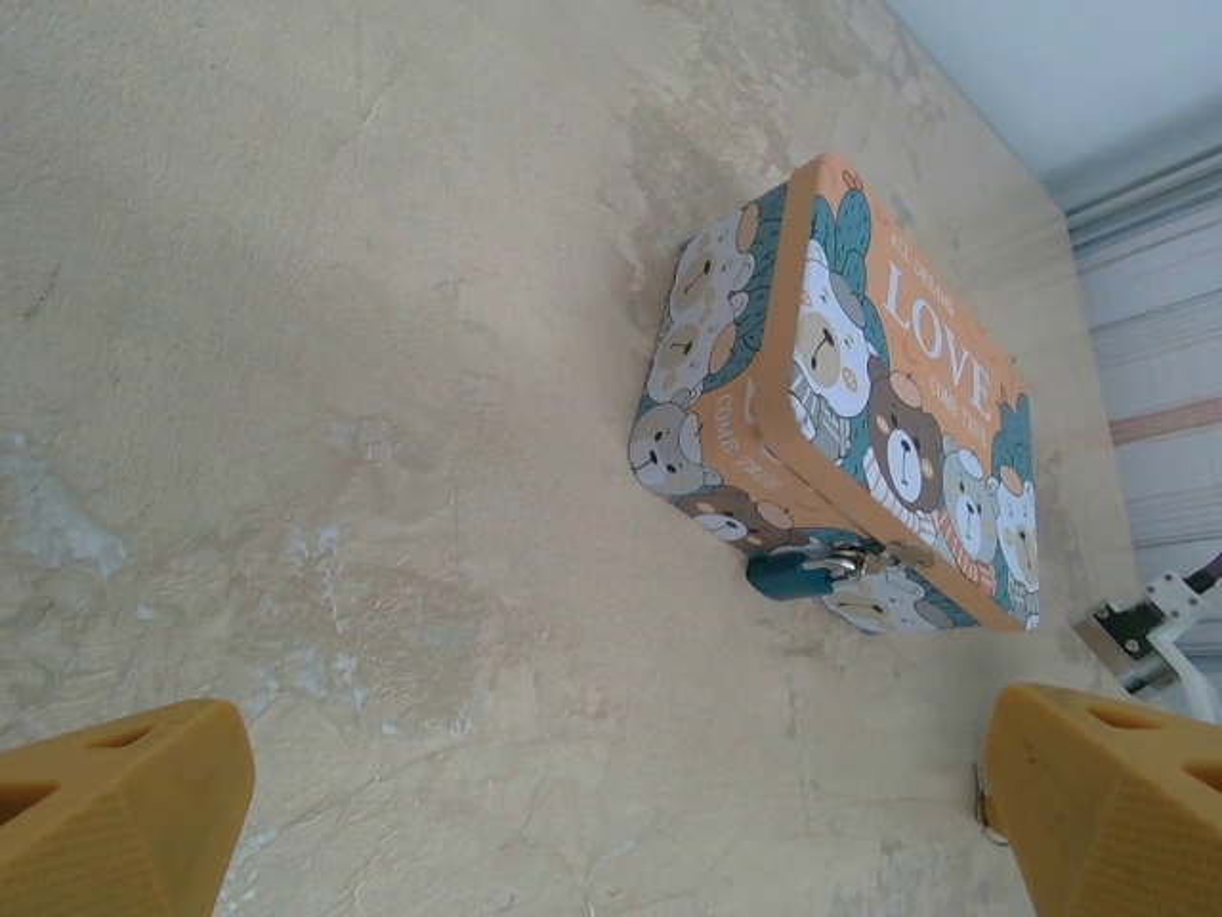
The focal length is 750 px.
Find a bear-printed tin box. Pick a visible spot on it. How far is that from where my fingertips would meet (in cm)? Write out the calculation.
Where the fingertips would meet: pixel (609, 725), depth ≈ 9.4 cm
Bear-printed tin box: pixel (829, 409), depth ≈ 22.9 cm
Forward = object depth - fingertip depth = 22.9 - 9.4 = 13.5 cm
Right of the fingertips ≈ 6.9 cm
Down from the fingertips ≈ -4.8 cm
Straight-line distance = sqrt(forward^2 + right^2 + down^2) = sqrt(13.5^2 + 6.9^2 + (-4.8)^2) = 15.9 cm
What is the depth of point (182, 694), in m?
0.163
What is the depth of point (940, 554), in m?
0.256
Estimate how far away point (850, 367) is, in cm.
24.5
